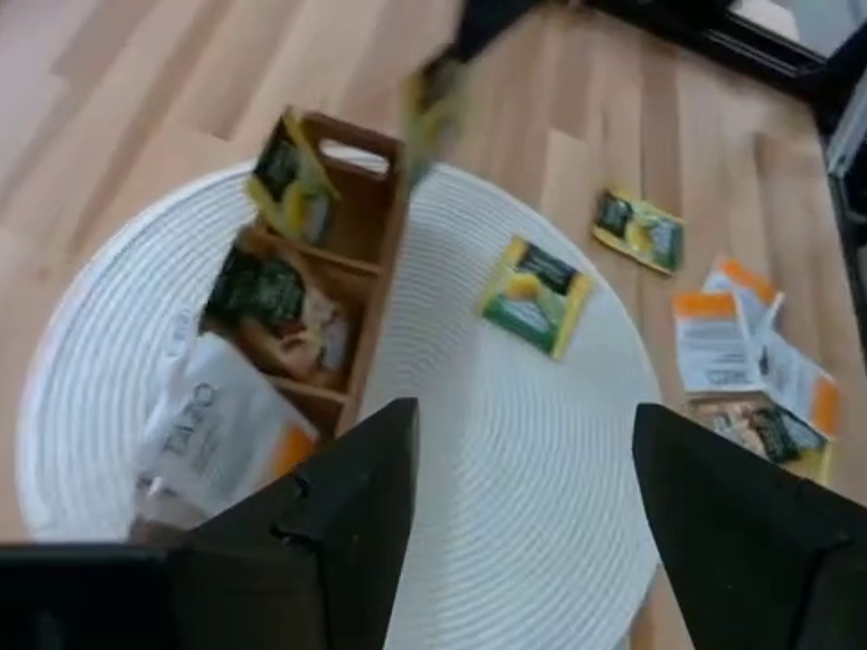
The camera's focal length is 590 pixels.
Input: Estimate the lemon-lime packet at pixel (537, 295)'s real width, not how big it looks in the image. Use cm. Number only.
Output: 6.8
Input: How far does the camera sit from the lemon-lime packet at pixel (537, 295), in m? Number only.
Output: 0.411
